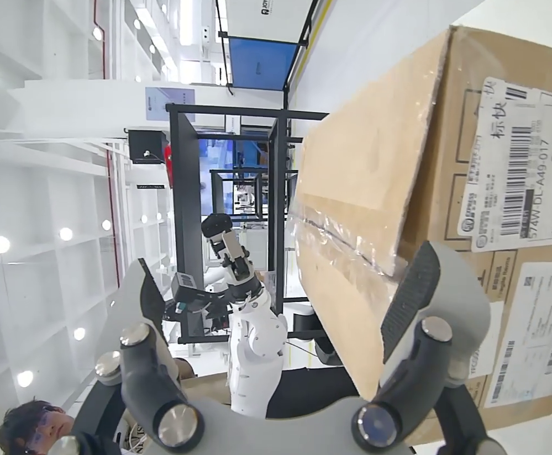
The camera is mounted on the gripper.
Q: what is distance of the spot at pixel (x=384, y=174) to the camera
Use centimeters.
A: 15.8
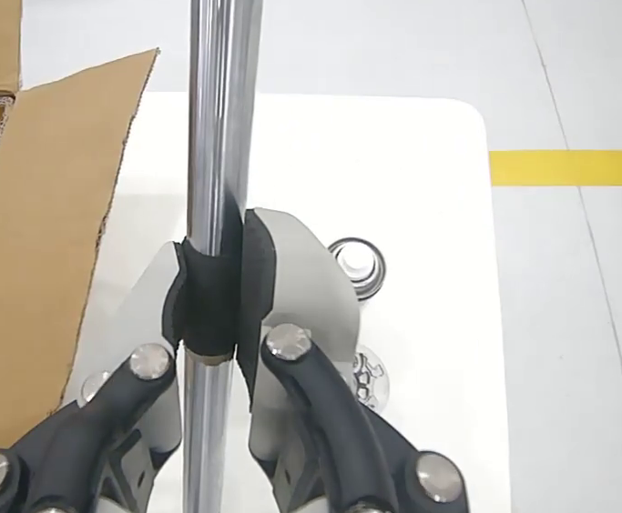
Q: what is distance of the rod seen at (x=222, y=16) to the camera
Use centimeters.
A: 8.6
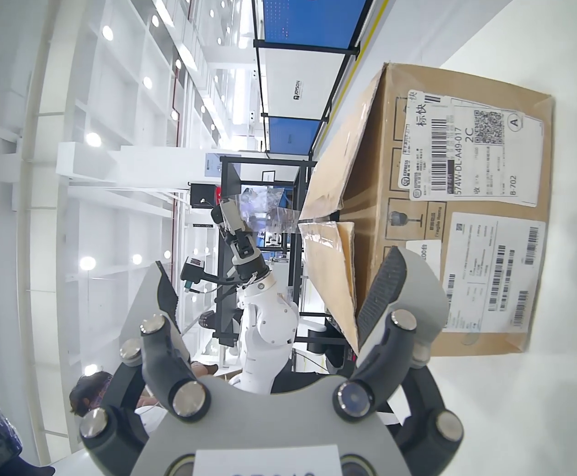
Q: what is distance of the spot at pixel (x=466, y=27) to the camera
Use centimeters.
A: 93.6
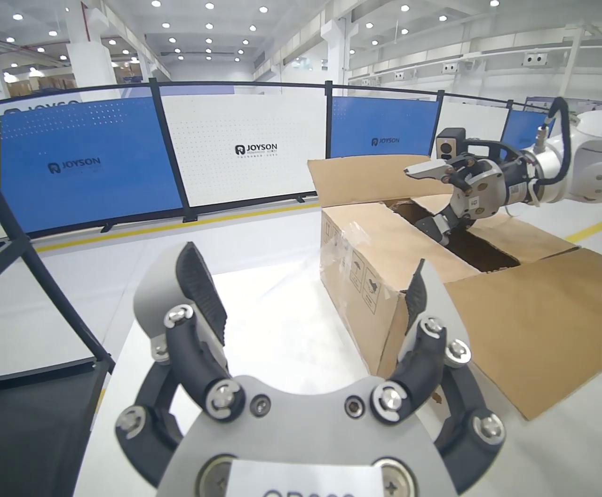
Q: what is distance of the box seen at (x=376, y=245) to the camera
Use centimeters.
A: 29.1
